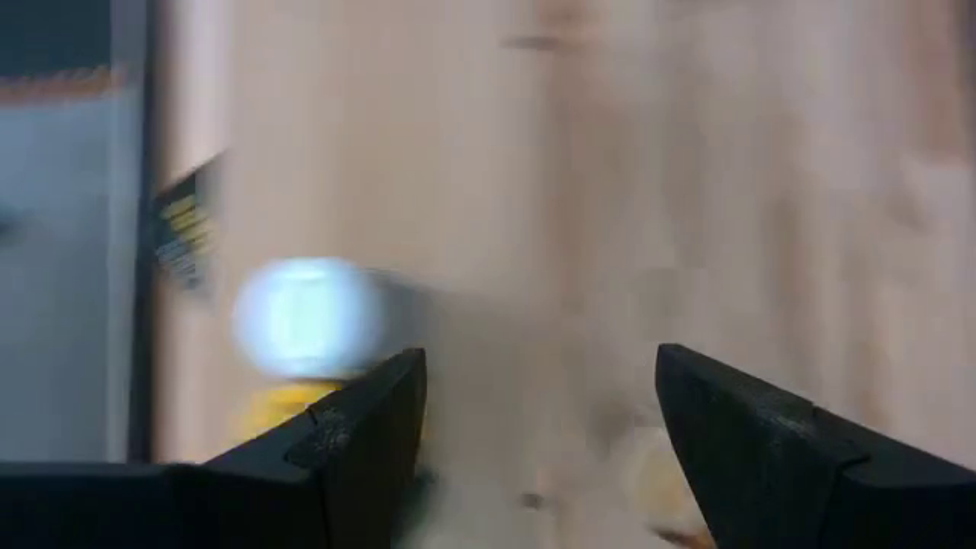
the white lid at [305, 317] distance from fingertips (metres) = 0.206
